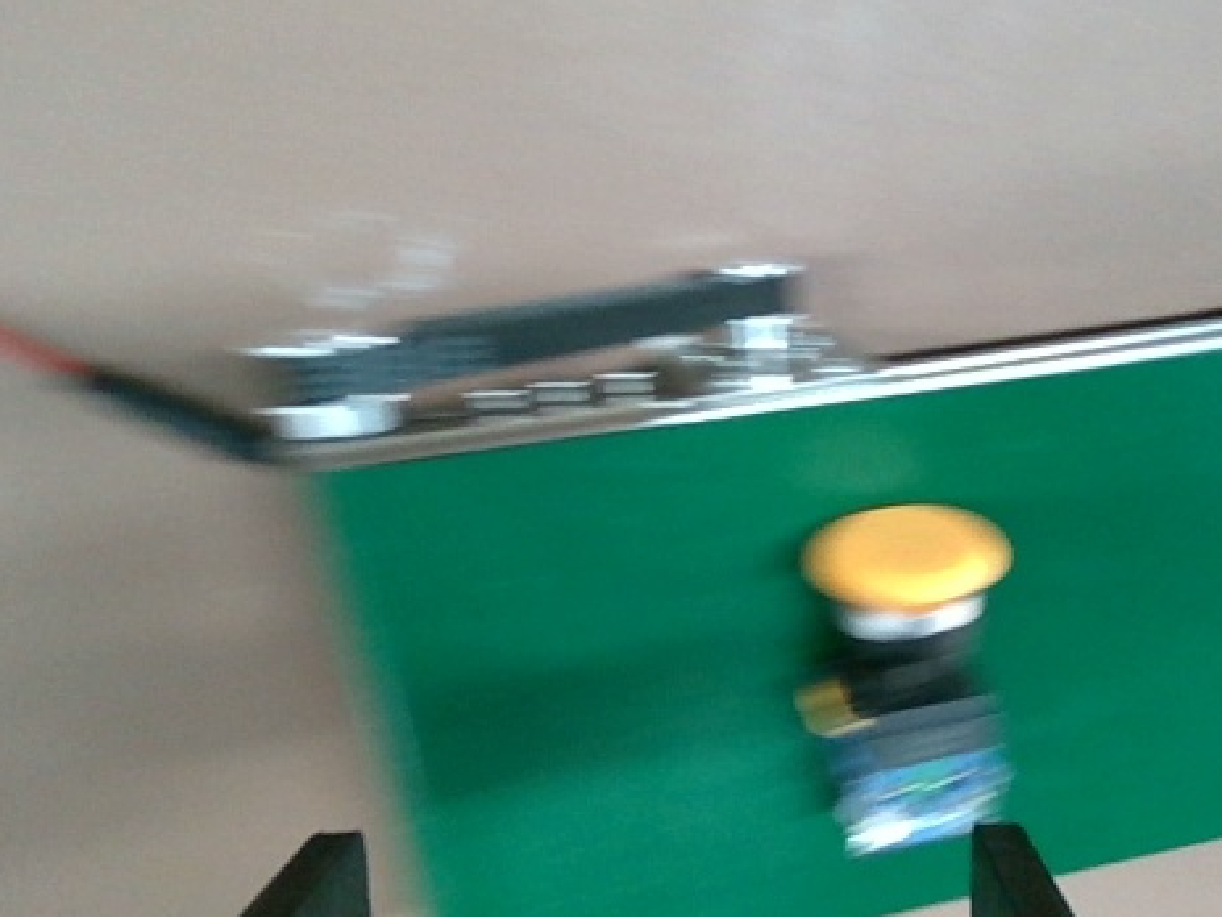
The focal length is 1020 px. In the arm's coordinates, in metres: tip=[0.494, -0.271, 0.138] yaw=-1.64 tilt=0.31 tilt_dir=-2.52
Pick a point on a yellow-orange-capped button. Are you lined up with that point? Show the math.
Yellow-orange-capped button: at (899, 557)
Going straight down, the gripper lands at: (624, 618)
Gap right in the picture: about 0.064 m
Gap up in the picture: about 0.013 m
Picture right, in the arm's axes = (cos(yaw), sin(yaw)) = (cos(-1.64), sin(-1.64)) = (-0.069, -0.998)
Picture up, in the arm's axes = (-sin(yaw), cos(yaw)) = (0.998, -0.069)
Move = gap right * picture right + gap up * picture up = 0.064 * (-0.069, -0.998) + 0.013 * (0.998, -0.069) = (0.009, -0.065) m
Goal = tip + move = (0.494, -0.271) + (0.009, -0.065) = (0.503, -0.336) m
Length of the move = sqrt(0.009^2 + (-0.065)^2) = 0.066 m
Lined up (within 0.02 m)? 0.066 >= 0.02, so no
